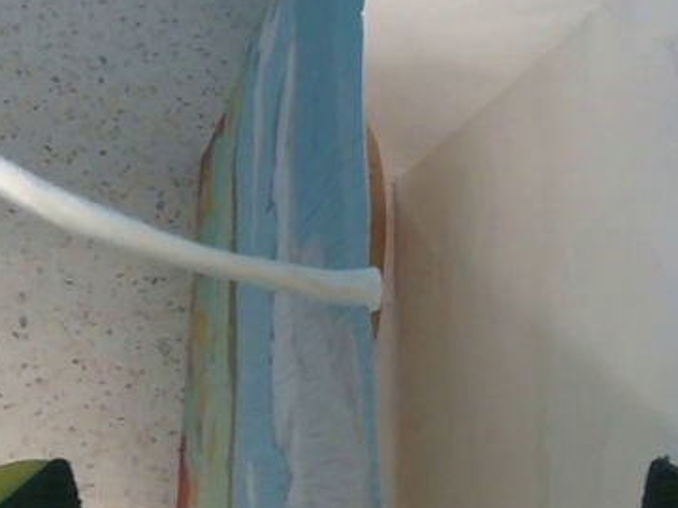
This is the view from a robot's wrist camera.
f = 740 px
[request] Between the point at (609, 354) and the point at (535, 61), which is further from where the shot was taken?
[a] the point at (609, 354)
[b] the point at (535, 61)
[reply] [b]
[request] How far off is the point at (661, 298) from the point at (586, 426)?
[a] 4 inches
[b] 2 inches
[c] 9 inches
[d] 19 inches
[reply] [b]
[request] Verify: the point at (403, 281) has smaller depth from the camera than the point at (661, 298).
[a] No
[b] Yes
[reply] [a]
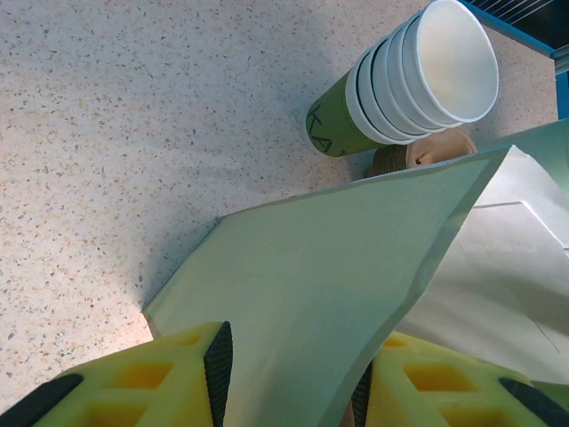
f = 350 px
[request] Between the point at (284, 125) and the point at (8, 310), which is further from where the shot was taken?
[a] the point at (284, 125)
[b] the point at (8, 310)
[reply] [a]
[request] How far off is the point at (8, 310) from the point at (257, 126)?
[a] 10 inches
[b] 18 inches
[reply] [a]
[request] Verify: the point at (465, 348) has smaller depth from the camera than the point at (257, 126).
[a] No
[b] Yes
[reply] [b]
